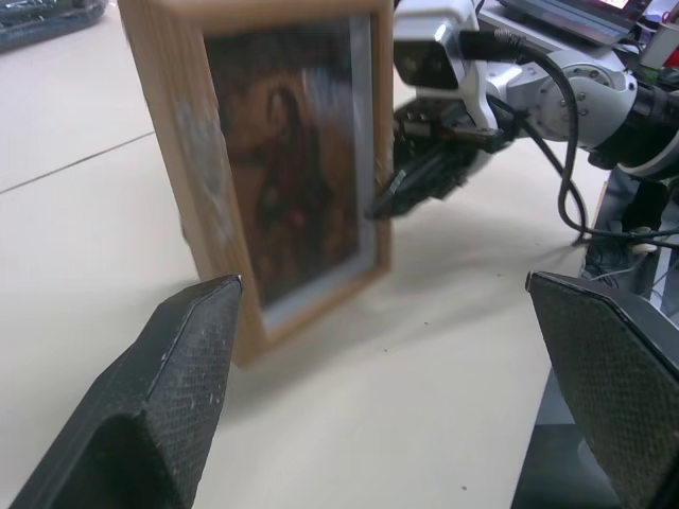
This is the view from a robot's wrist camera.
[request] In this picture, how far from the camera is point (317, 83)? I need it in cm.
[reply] approximately 19.5 centimeters
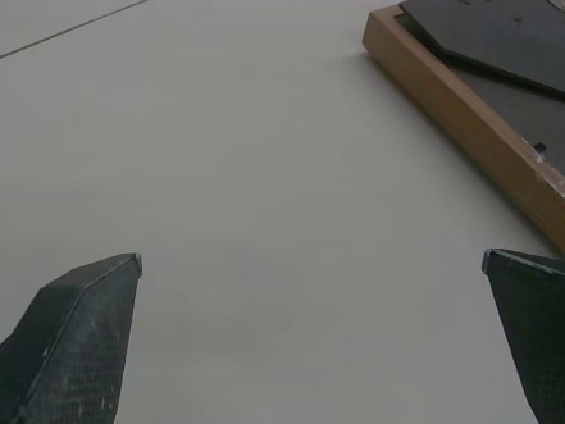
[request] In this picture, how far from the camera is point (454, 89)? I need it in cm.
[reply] approximately 24.4 centimeters
